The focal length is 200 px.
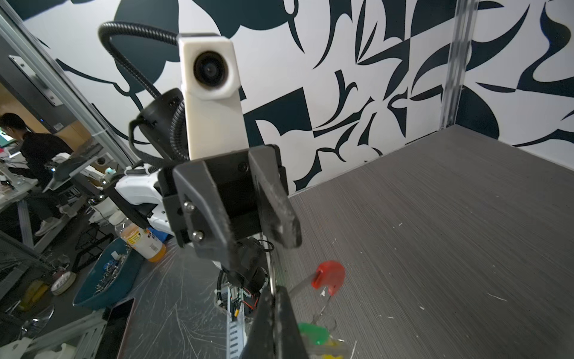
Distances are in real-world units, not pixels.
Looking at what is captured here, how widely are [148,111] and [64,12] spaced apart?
0.475 metres

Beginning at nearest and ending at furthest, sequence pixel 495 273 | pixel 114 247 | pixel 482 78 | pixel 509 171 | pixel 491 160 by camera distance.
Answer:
pixel 495 273
pixel 509 171
pixel 491 160
pixel 482 78
pixel 114 247

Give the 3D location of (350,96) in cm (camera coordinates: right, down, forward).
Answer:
(24.2, -25.2, 63.2)

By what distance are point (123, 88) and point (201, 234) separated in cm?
56.1

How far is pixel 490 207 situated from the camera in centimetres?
44.9

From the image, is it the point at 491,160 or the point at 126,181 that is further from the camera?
the point at 491,160

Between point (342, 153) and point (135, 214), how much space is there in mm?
650

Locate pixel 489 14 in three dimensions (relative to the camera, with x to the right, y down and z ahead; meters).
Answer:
(0.557, -0.402, 0.520)

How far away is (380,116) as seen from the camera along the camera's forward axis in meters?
0.687

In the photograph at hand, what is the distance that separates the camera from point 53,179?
569mm

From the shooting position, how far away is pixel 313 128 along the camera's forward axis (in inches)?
26.16

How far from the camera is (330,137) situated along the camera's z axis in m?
0.694

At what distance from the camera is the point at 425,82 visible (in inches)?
25.57

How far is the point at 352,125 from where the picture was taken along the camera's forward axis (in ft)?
2.251

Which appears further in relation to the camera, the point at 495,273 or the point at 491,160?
the point at 491,160

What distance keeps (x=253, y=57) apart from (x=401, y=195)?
529 mm

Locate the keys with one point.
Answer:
[313,334]

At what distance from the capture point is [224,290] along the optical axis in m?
0.518
